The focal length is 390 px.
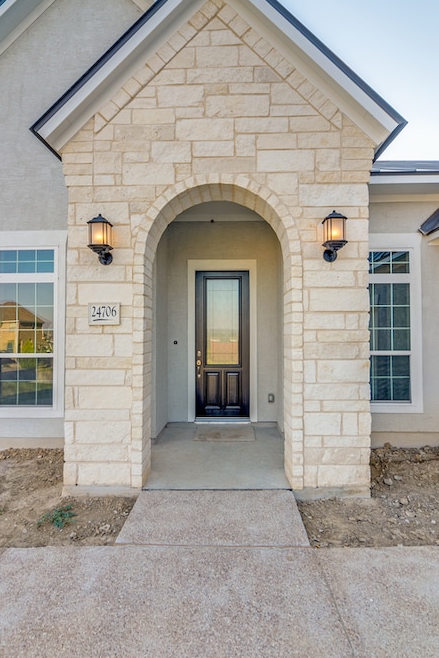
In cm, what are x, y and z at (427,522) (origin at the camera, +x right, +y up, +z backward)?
(198, -184, -374)

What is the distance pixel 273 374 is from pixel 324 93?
4186 mm

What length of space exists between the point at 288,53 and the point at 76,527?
5.17m

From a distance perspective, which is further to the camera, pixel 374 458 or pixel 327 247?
pixel 374 458

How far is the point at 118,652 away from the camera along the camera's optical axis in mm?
2241

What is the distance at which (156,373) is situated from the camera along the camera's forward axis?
594 centimetres

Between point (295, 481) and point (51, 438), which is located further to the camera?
point (51, 438)

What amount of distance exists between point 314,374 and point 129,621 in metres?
2.63

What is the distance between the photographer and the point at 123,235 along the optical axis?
13.6 ft

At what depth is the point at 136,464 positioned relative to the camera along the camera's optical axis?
4.16 metres

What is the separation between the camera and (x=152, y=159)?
4134mm

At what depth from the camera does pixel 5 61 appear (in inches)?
236

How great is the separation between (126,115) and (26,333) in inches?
140

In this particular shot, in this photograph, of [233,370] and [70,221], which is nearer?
[70,221]

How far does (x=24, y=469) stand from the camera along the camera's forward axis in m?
5.29

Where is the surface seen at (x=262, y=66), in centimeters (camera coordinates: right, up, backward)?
(46, 279, -411)

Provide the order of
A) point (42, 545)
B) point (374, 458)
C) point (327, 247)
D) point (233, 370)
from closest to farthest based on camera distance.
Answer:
1. point (42, 545)
2. point (327, 247)
3. point (374, 458)
4. point (233, 370)

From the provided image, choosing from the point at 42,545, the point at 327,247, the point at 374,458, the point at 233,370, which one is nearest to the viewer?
the point at 42,545

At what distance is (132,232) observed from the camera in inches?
163

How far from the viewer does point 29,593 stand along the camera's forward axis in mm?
2746

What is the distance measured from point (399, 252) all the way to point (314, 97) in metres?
2.83

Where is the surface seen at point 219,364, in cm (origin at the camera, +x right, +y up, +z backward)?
(0, -62, -689)

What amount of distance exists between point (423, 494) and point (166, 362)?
4176mm
